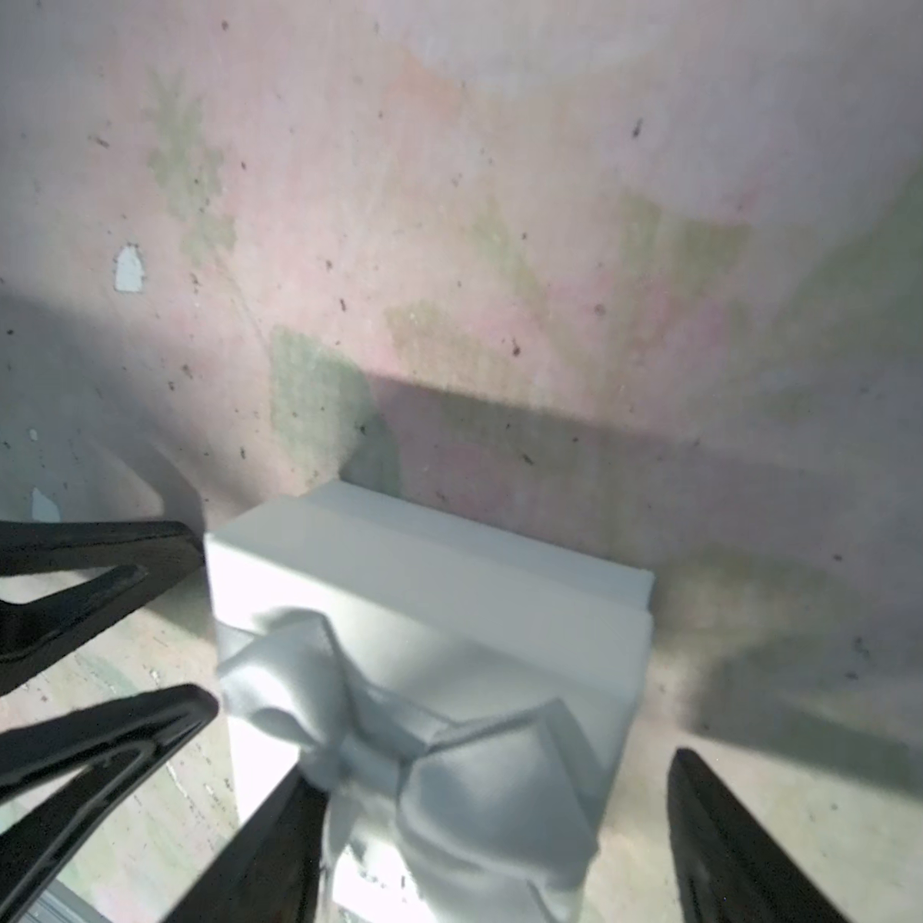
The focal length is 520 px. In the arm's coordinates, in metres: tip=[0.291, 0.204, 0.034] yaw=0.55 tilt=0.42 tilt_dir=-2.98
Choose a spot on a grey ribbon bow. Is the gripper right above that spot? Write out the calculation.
Grey ribbon bow: pixel (496, 824)
Where the gripper would land: (488, 774)
Gap right in the image ≈ 0.007 m
Gap up in the image ≈ 0.009 m (measured in the arm's xy plane; from this camera angle, the point appears below the landing spot)
Image right, in the arm's axes = (cos(yaw), sin(yaw)) = (cos(0.55), sin(0.55)) = (0.853, 0.523)
Image up, in the arm's axes = (-sin(yaw), cos(yaw)) = (-0.523, 0.853)
Move = gap right · image right + gap up · image up = 0.007 · (0.853, 0.523) + 0.009 · (-0.523, 0.853) = (0.001, 0.011) m
New position = tip + move = (0.291, 0.204) + (0.001, 0.011) = (0.292, 0.215) m
Length of the move = √(0.001² + 0.011²) = 0.011 m
Lined up (within 0.02 m)? 0.011 < 0.02, so yes
